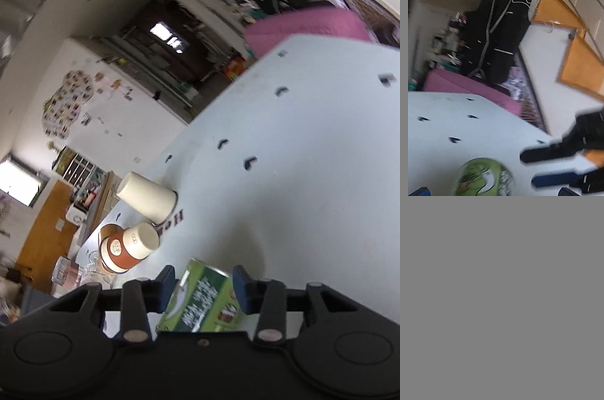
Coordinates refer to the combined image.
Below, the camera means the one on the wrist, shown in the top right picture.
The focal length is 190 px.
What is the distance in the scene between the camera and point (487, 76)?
101.8cm

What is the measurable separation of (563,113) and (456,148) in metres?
0.536

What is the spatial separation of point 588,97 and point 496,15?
2.186 ft

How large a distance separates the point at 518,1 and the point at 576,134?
36.85 inches

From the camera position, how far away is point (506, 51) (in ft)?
3.120

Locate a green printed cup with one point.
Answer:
(486, 184)

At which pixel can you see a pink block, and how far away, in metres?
[469,85], 1.004 metres

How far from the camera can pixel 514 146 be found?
1.452ft

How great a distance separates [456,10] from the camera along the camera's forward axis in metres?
2.254

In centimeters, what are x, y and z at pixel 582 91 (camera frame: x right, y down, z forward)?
(30.0, -3.7, 72.2)

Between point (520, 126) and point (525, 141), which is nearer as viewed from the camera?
point (525, 141)

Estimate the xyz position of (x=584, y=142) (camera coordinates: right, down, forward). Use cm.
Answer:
(7.1, 3.7, 15.9)

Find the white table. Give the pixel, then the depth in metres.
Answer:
(433, 131), 0.389 metres

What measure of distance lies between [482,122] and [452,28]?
4.423ft

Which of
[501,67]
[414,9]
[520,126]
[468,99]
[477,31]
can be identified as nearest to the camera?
[520,126]

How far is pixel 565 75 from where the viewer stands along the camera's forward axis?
31.52 inches

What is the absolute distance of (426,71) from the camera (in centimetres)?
184.9

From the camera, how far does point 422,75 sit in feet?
6.341

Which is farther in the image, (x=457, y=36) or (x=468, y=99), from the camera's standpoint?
(x=457, y=36)

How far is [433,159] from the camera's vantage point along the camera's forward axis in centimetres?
28.9
